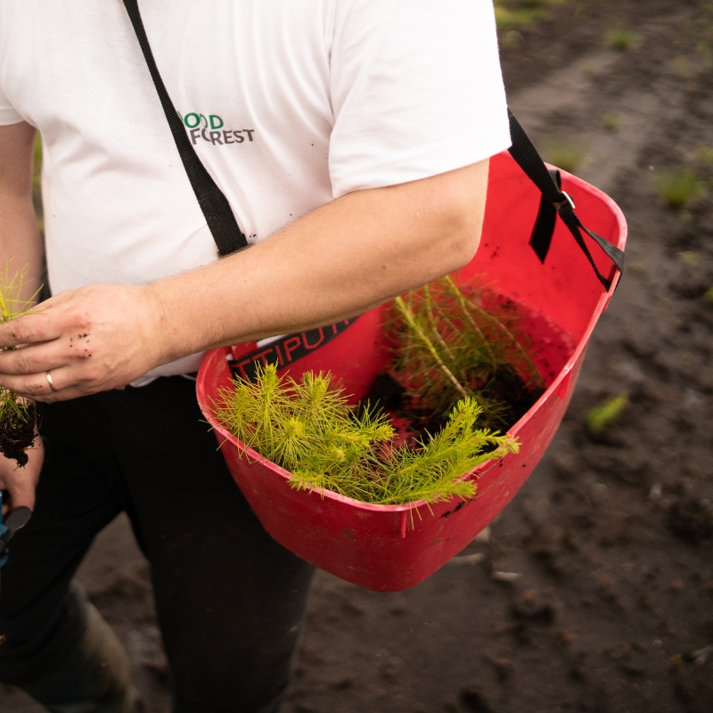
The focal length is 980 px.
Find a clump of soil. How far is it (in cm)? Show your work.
Position in the image: (15, 433)
Edges: (12, 460), (17, 412)
Span in pixels = √((17 - 12)² + (460 - 412)²) = 48 px
Actual span ≈ 4.1 cm
Distance = focal length · actual span / span in pixels = 980 · 4.1 / 48 = 83.7 cm
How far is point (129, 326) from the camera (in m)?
0.716
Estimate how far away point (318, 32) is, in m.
0.699
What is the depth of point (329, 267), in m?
0.723
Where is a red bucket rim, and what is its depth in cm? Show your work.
Position in the image: (549, 392)
Edges: (260, 463), (619, 277)
Span in pixels = √((619 - 260)² + (463 - 277)²) = 404 px
Actual span ≈ 30.1 cm
Distance = focal length · actual span / span in pixels = 980 · 30.1 / 404 = 73.0 cm
